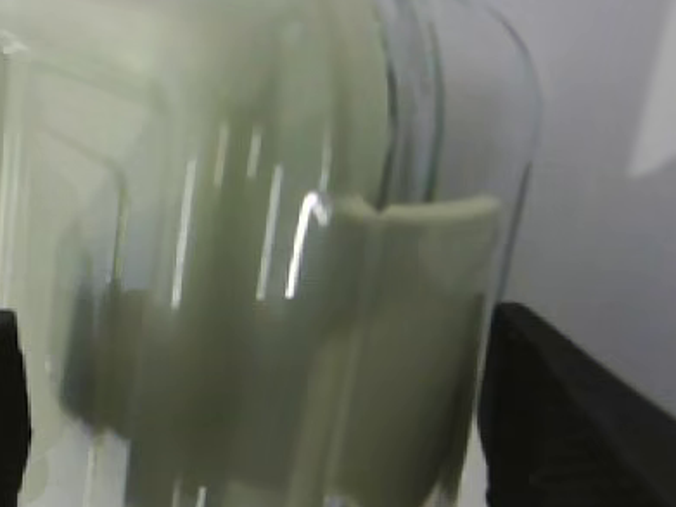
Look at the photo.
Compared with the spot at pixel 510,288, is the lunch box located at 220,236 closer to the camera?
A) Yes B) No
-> A)
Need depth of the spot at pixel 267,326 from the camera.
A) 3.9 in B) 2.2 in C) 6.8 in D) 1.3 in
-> A)
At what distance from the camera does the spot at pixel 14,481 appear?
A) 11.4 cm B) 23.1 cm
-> A)
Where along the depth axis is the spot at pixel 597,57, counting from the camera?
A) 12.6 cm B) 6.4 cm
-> A)
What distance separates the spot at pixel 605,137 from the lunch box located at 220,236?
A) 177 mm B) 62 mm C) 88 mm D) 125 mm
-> B)
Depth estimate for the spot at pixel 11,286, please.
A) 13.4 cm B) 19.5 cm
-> A)
